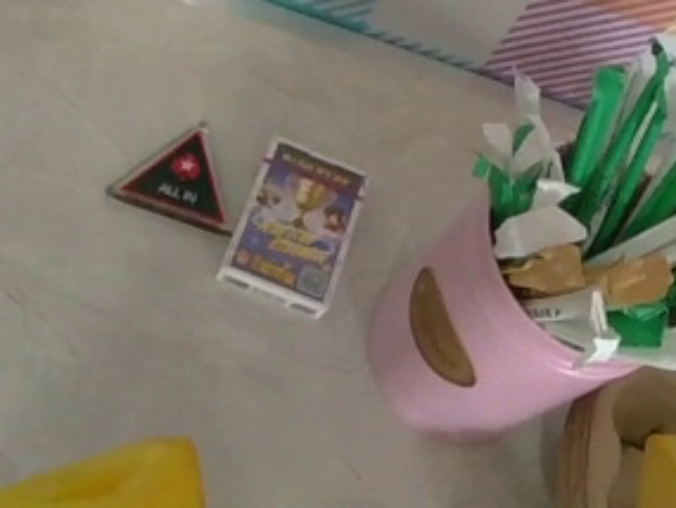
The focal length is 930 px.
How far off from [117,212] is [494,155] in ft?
0.773

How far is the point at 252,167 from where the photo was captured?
1.761 feet

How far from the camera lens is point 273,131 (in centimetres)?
55.1

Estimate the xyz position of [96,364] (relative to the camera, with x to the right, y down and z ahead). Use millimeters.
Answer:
(-116, 52, 471)

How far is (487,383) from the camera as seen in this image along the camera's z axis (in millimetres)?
426

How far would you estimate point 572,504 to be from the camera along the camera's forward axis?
451 mm

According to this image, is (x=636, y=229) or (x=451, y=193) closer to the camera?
(x=636, y=229)

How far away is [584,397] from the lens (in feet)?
1.555

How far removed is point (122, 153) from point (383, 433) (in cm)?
20.5

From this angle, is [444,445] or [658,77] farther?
[444,445]

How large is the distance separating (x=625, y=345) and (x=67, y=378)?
26.5 cm

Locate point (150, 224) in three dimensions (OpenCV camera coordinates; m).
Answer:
(-0.099, -0.017, 0.506)

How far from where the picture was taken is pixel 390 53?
2.012ft

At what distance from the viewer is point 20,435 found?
0.450m

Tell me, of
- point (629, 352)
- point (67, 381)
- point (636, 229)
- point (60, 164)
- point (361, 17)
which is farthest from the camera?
point (361, 17)

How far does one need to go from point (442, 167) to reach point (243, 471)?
0.717 ft

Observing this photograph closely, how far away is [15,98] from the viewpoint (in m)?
0.511

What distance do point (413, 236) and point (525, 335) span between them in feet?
0.593

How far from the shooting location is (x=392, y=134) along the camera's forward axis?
0.575m

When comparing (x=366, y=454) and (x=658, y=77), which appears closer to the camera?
(x=658, y=77)

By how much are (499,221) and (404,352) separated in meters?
0.109

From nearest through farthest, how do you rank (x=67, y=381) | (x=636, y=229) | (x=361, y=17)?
(x=636, y=229)
(x=67, y=381)
(x=361, y=17)

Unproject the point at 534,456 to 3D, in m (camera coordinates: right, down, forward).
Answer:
(0.108, 0.110, 0.520)
